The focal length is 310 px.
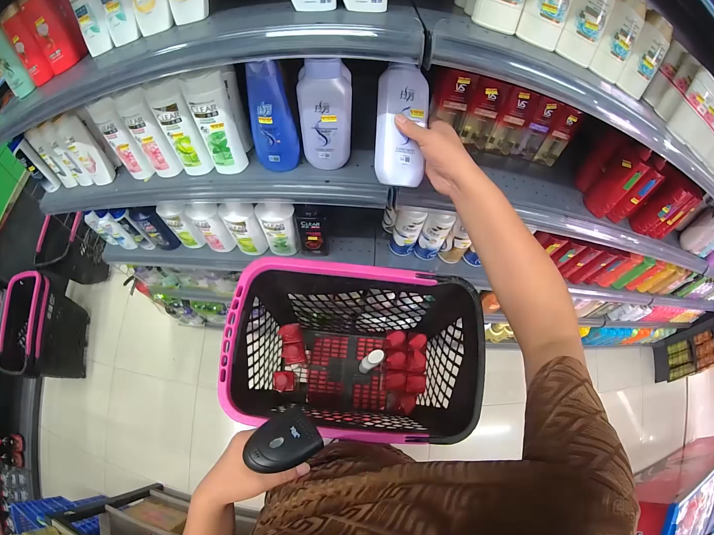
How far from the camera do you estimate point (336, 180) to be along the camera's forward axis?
521 mm

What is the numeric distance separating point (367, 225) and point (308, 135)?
42.4 cm

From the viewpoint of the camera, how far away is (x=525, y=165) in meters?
0.604

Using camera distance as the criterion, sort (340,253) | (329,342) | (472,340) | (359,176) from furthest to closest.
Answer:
(329,342)
(340,253)
(472,340)
(359,176)

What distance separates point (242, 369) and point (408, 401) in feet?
1.463

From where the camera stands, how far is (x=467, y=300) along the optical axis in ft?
2.348

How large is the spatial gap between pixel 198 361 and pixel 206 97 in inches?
56.31

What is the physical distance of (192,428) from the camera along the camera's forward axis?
128.9cm

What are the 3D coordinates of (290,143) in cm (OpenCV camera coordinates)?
(-10.3, -20.2, 47.0)

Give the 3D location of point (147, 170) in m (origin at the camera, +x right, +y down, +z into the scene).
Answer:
(-0.401, -0.199, 0.489)

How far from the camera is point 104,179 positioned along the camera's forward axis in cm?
48.8

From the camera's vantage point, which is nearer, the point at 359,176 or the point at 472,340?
the point at 359,176

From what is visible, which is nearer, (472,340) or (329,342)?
(472,340)

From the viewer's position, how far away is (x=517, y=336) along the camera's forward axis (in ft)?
1.215

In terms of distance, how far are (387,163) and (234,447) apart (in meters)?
0.430

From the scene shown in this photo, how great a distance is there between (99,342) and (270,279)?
5.006ft

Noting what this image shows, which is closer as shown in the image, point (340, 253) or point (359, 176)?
point (359, 176)

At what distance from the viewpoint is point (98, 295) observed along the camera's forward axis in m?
1.479

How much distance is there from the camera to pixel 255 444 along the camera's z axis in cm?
29.1

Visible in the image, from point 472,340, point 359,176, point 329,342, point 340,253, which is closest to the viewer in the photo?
point 359,176

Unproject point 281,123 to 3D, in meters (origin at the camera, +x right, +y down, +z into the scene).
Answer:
(-0.108, -0.219, 0.424)

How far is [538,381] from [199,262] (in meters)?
0.948

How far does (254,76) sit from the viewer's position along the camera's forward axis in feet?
1.159
